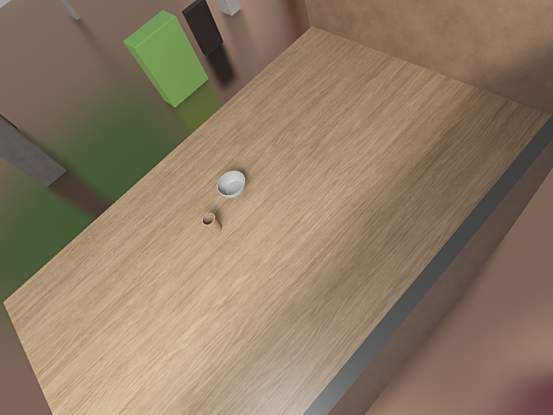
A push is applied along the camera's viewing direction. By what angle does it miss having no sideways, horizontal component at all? about 33°
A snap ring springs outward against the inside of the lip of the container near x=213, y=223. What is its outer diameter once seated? about 3.1 centimetres
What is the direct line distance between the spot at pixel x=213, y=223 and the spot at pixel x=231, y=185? about 15.2 centimetres
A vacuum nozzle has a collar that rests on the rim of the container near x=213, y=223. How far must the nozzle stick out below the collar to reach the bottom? about 4.7 centimetres
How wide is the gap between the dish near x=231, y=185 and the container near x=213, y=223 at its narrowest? about 6.6 centimetres
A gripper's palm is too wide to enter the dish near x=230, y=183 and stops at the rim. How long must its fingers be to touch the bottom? about 3.1 centimetres
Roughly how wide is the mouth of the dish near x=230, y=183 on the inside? about 7.9 centimetres
